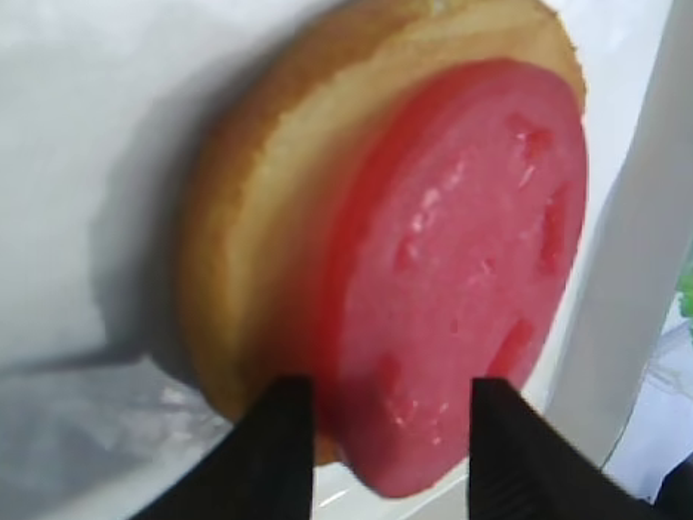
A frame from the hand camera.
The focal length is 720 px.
For my depth test, please say which of the tomato slice at pixel (458, 267) and the point at (341, 67) is the farther object. Answer: The tomato slice at pixel (458, 267).
What's the camera depth reading for the point at (598, 449)? Use mm. Answer: ~249 mm.
the depth at the point at (680, 97)? Use mm. Answer: ~195 mm.
Find the distance between the point at (510, 40) and the camera. Use mm. Answer: ~124 mm.
What depth does the camera see the point at (9, 486) at? Use mm. Answer: ~120 mm.
